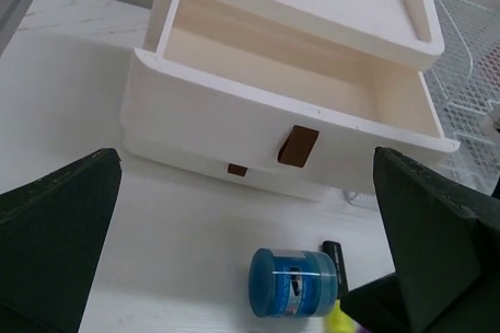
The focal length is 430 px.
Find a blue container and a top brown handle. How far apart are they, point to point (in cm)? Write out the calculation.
Blue container: pixel (292, 282), depth ≈ 40.2 cm
Top brown handle: pixel (297, 148), depth ≈ 32.4 cm
Offset in the image plane ≈ 13.3 cm
Depth offset = 40.2 − 32.4 = 7.8 cm
Total distance = √(offset in the image plane² + depth offset²) = √(13.3² + 7.8²) = 15.4 cm
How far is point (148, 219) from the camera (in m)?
0.460
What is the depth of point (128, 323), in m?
0.385
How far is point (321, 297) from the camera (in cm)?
41.1
